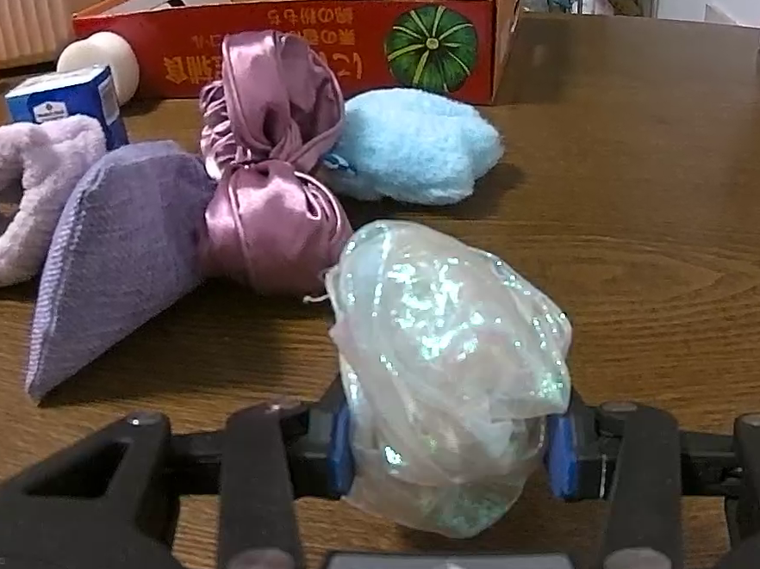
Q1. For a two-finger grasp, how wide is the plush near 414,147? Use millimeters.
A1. 78 mm

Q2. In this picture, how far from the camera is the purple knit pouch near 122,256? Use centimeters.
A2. 18.7 cm

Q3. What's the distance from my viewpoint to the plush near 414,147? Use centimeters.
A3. 28.4 cm

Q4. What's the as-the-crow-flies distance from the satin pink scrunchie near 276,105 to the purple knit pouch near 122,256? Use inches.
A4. 3.7 in

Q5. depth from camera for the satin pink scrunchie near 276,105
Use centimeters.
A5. 25.0 cm

